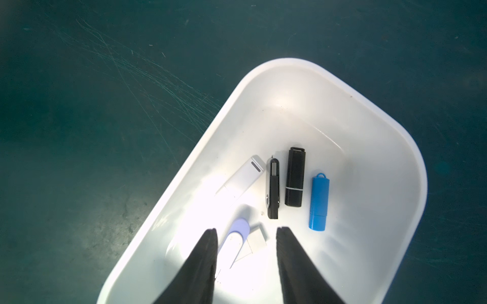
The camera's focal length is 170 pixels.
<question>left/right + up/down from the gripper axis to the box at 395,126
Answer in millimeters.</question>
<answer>Right by 120 mm / up by 40 mm.</answer>
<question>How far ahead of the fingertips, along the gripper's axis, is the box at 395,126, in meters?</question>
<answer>0.066 m.</answer>
